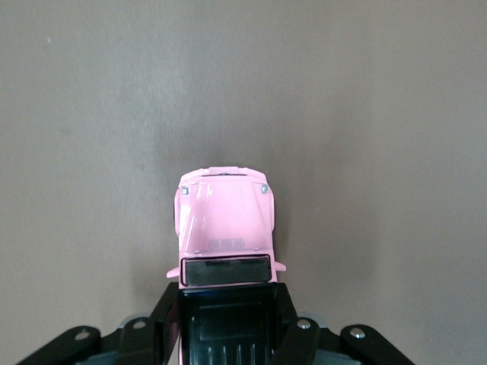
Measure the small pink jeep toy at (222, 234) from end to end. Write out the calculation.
Physical span: about 5.5 cm
Edges: (218, 167), (226, 284)
Span in the image = sqrt((226 - 218)^2 + (284 - 167)^2) = 117 px
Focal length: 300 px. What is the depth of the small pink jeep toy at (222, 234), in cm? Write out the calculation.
Distance = focal length * physical span / span in the image = 300 * 5.5 / 117 = 14.1 cm
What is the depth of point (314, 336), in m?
0.108
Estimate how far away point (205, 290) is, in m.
0.126
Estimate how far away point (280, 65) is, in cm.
16.9
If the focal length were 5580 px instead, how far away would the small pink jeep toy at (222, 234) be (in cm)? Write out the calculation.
Distance = focal length * physical span / span in the image = 5580 * 5.5 / 117 = 262.3 cm
